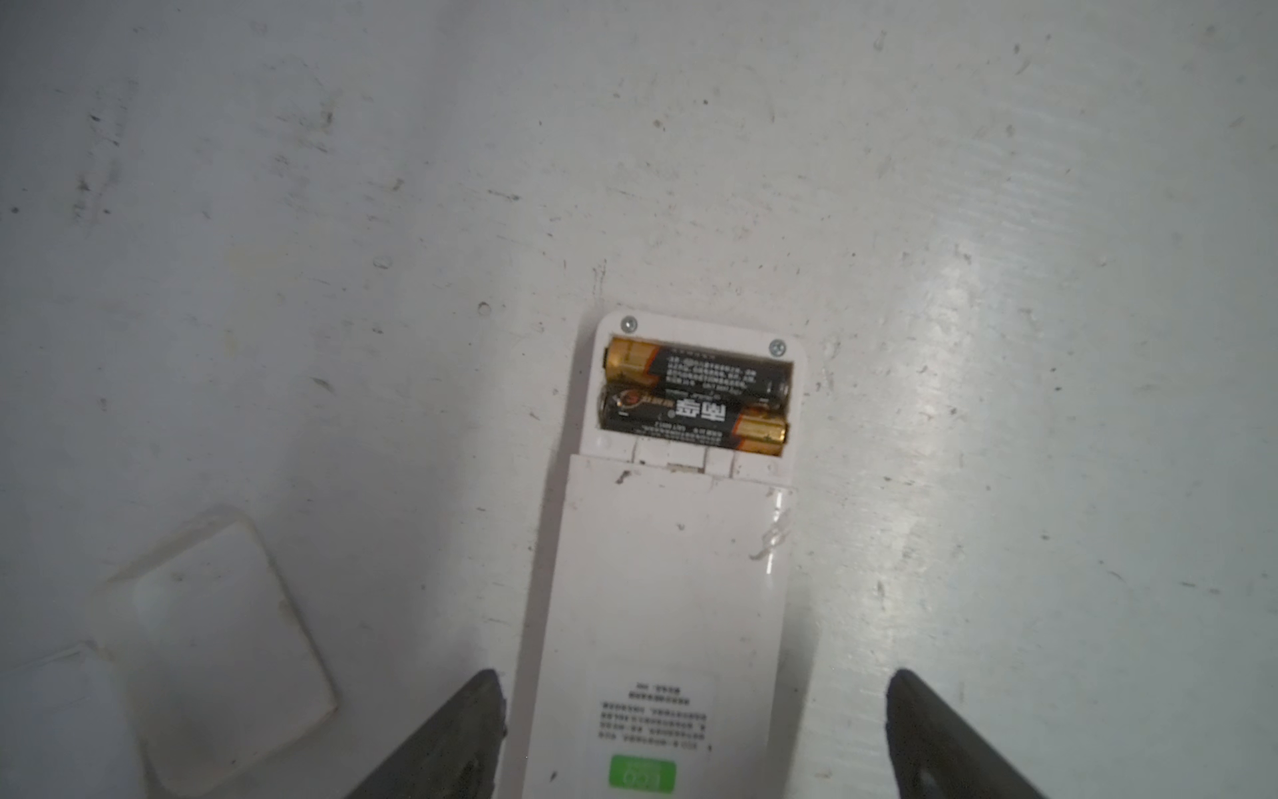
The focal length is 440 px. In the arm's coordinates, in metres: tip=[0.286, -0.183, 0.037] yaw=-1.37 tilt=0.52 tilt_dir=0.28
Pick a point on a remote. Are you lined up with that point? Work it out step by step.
Remote: at (664, 588)
Going straight down, the gripper lands at: (684, 667)
Offset right in the image ~ -0.005 m
Offset up in the image ~ 0.017 m
Image right, in the arm's axes = (cos(yaw), sin(yaw)) = (cos(-1.37), sin(-1.37)) = (0.199, -0.980)
Image up, in the arm's axes = (-sin(yaw), cos(yaw)) = (0.980, 0.199)
Move = offset right * image right + offset up * image up = -0.005 * (0.199, -0.980) + 0.017 * (0.980, 0.199) = (0.016, 0.008) m
New position = tip + move = (0.286, -0.183) + (0.016, 0.008) = (0.302, -0.175) m
Length of the move = sqrt(0.016**2 + 0.008**2) = 0.018 m
Lined up (within 0.02 m)? 0.018 < 0.02, so yes
